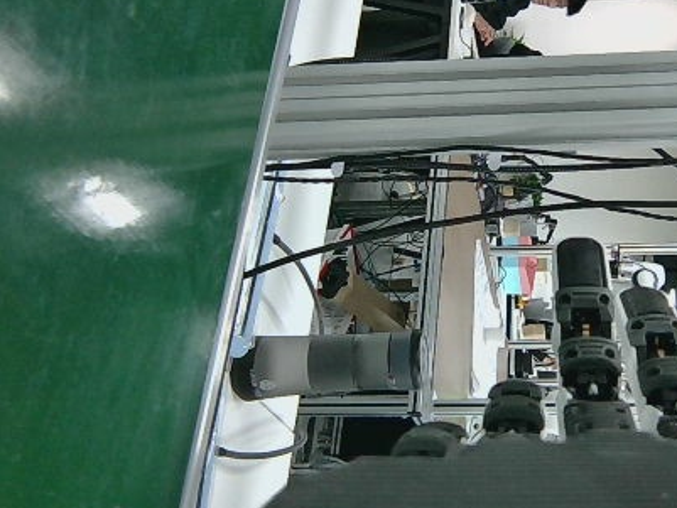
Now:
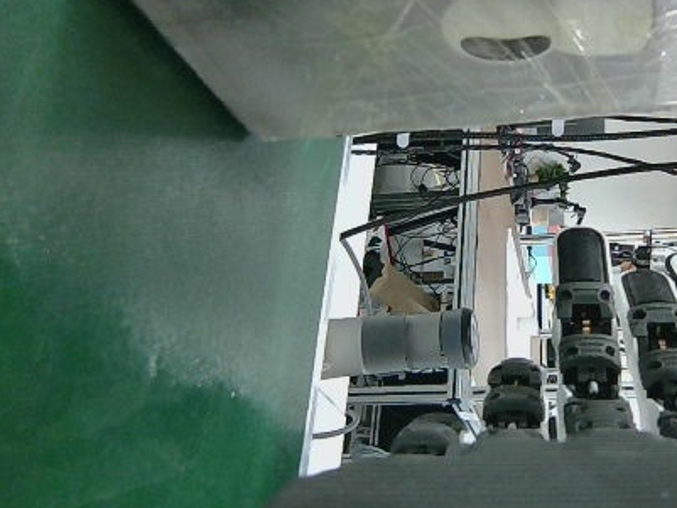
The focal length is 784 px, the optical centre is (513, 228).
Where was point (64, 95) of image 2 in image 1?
out of view
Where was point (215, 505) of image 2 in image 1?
out of view
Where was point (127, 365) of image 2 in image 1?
out of view
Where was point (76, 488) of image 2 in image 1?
out of view
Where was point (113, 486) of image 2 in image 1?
out of view
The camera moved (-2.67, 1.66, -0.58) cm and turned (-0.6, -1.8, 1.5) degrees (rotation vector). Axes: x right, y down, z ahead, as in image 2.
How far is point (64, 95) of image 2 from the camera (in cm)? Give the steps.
Same point in image 1: out of view, so can't triangulate
Depth ≈ 14.7 cm
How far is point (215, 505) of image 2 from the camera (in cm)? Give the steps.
Same point in image 1: out of view, so can't triangulate
Depth ≈ 19.7 cm
